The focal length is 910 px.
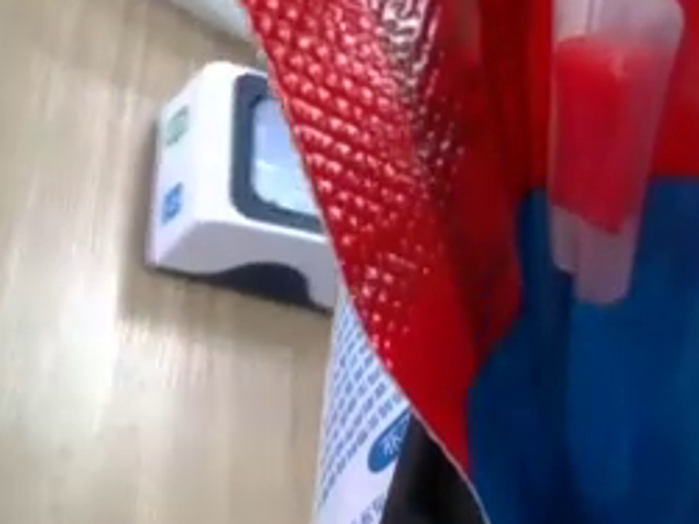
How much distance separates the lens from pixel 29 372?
396 millimetres

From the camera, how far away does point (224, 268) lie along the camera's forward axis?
44.4 cm

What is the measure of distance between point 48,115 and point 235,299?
12.3 cm

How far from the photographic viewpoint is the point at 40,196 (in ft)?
1.434

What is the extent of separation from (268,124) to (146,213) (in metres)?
0.074

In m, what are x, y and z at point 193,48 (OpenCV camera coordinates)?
(-0.083, -0.118, 0.529)

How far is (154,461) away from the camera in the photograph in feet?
1.329

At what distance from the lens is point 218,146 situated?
43.1cm

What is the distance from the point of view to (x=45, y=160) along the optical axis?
0.446 m

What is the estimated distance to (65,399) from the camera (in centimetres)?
39.8

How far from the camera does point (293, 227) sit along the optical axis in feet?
1.395

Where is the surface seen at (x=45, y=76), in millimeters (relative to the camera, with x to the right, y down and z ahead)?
(-143, -89, 467)

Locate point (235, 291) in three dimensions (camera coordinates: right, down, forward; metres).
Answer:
(-0.054, 0.015, 0.467)

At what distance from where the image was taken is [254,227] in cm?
41.7
